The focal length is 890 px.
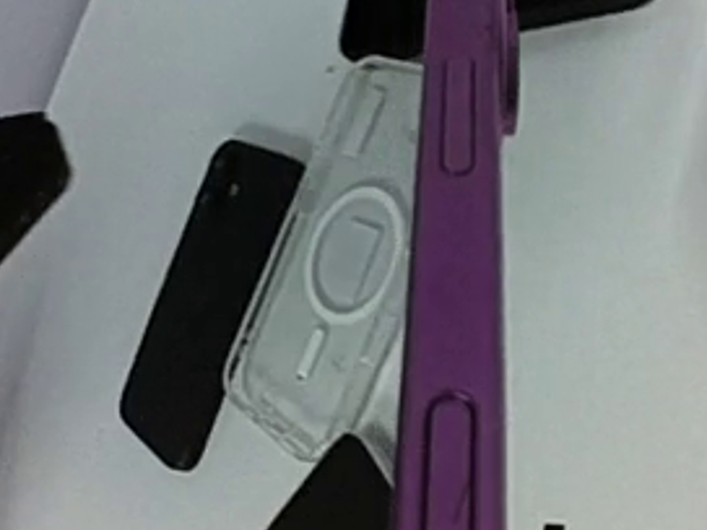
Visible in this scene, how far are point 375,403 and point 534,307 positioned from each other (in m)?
0.07

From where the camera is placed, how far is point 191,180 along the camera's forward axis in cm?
45.4

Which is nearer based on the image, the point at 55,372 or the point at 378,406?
the point at 378,406

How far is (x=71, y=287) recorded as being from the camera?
52.6cm

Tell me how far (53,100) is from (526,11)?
0.45 metres

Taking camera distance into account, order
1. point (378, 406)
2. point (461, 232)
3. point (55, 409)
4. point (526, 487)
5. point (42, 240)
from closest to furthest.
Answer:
point (461, 232)
point (526, 487)
point (378, 406)
point (55, 409)
point (42, 240)

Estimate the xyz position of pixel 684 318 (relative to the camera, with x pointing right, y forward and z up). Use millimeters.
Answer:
(92, 238, -16)

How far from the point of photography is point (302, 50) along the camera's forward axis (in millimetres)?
414

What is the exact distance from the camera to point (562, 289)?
0.27m

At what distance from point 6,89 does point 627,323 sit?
1.798 ft

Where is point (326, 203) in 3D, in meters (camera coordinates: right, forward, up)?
(-0.011, 0.368, 0.025)

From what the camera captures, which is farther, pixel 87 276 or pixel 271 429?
pixel 87 276

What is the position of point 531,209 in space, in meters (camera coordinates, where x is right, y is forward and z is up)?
(0.058, 0.290, 0.018)

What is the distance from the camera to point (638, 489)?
235 mm

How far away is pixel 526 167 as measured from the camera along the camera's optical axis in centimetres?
29.5

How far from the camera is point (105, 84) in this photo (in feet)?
1.90

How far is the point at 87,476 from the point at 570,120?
31.5cm

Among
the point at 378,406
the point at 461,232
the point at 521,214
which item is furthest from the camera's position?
the point at 378,406

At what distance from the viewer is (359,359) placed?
1.075 ft

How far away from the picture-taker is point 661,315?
24.3cm

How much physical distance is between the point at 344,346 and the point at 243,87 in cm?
16.9

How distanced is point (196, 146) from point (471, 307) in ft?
1.30

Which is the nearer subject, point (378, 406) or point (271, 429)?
point (378, 406)
